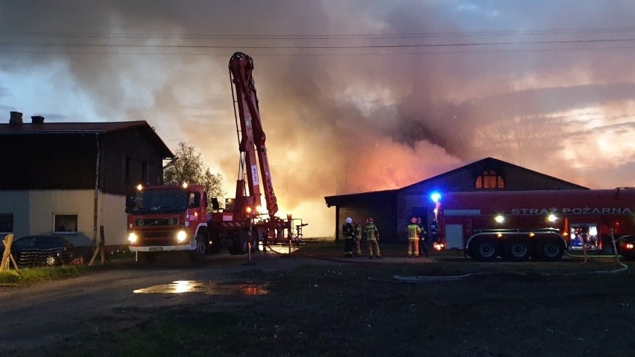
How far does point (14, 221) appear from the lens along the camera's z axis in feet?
92.7

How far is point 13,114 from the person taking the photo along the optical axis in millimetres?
33000

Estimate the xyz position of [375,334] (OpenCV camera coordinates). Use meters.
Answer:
(0.80, 2.16, 8.07)

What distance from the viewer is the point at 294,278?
1551 centimetres

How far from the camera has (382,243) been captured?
3984 cm

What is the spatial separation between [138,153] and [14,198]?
7.68 metres

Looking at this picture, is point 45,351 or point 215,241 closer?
point 45,351

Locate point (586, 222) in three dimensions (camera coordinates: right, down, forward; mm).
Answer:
(10676, 1747, 23156)

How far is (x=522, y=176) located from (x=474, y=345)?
34101 millimetres

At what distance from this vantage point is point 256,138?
84.4 feet

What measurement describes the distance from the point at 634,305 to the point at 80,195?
987 inches

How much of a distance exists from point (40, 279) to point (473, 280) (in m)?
12.1

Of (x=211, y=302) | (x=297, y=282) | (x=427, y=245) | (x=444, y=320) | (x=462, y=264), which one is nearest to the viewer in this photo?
(x=444, y=320)

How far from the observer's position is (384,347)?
23.9 feet

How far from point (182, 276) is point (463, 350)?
11.6m

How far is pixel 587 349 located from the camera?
7.09 meters

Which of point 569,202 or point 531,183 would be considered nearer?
point 569,202

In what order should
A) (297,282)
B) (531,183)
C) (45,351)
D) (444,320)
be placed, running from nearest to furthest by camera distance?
(45,351)
(444,320)
(297,282)
(531,183)

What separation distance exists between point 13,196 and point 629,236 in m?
27.6

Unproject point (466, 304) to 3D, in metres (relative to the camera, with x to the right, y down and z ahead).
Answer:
(2.68, 2.27, 10.52)

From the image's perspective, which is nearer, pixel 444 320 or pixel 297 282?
pixel 444 320

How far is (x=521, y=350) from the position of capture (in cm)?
711

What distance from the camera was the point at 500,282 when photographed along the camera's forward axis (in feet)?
45.3
